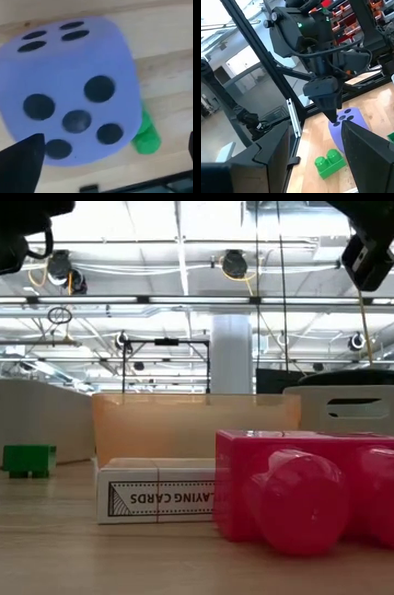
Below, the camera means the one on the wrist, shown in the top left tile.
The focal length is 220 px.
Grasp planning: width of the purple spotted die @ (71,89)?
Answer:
approximately 3 inches
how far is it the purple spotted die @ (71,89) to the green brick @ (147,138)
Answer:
approximately 5 inches
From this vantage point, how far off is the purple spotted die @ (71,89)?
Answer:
approximately 4 inches
